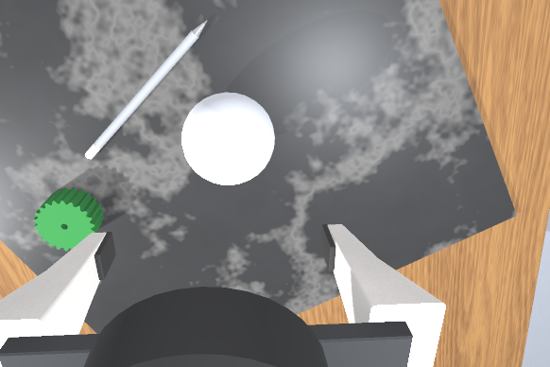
What is the distance that the fingertips are from the pen near column 145, row 91?
A. 29.6 centimetres
B. 4.7 centimetres
C. 8.7 centimetres
D. 16.1 centimetres
D. 16.1 centimetres

What is the distance that the fingertips are from the ball near column 228, row 138?
A. 86.5 centimetres
B. 40.6 centimetres
C. 19.0 centimetres
D. 8.9 centimetres
D. 8.9 centimetres

What is the distance that the fingertips are from the gear near column 68, row 218?
A. 4.3 centimetres
B. 20.0 centimetres
C. 9.3 centimetres
D. 43.0 centimetres
B. 20.0 centimetres

